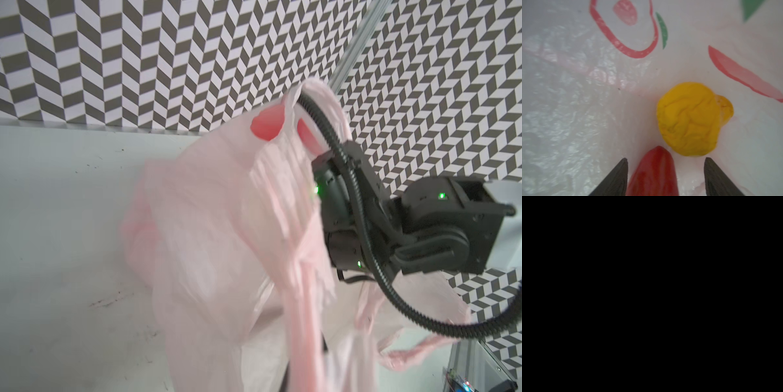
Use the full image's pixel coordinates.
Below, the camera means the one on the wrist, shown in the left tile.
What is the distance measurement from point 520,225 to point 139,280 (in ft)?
1.220

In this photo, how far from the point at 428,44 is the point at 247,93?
0.451 meters

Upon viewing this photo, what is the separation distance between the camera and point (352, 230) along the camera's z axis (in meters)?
0.185

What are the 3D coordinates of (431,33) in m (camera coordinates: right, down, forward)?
(0.408, -0.365, 0.484)

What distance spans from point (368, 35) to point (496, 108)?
1.177ft

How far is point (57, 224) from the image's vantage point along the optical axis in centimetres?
31.1

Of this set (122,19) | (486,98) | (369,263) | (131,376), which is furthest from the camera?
(486,98)

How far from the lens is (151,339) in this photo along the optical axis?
261 millimetres

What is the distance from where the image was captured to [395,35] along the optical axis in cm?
54.1

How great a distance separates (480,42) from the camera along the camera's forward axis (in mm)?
419

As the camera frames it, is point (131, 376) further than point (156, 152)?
No

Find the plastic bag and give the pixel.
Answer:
(220, 221)

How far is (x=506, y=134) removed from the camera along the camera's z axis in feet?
1.322

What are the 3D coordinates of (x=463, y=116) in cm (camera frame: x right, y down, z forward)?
(48.2, -18.0, 45.5)

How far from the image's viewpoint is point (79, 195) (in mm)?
344

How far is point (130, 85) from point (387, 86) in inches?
23.33

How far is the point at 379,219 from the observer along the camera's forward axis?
0.546 feet

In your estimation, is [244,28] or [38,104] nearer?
[38,104]
